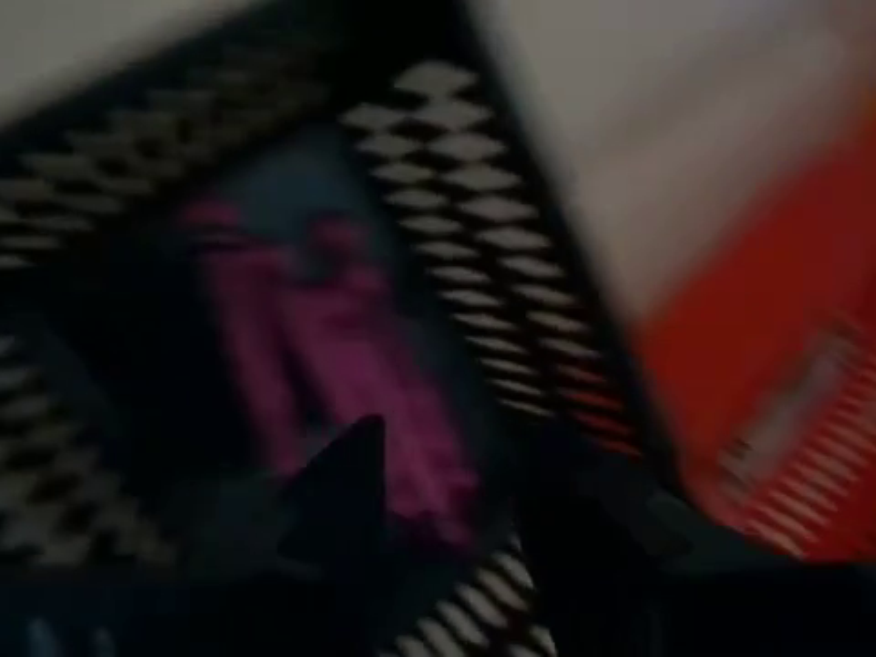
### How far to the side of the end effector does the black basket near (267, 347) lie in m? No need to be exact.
0.04 metres to the left

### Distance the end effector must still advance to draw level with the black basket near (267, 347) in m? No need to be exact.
0.04 metres

